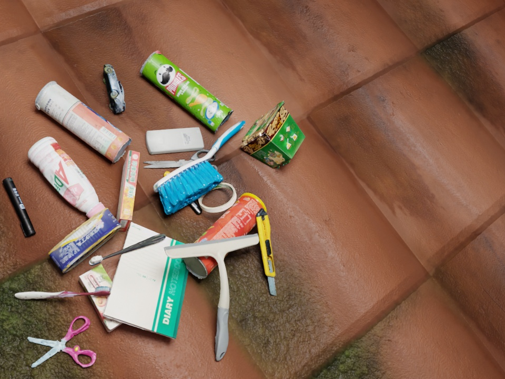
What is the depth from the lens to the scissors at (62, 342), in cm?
91.2
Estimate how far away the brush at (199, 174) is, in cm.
109.7
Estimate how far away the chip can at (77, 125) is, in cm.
106.2
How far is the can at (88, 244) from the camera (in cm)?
95.5
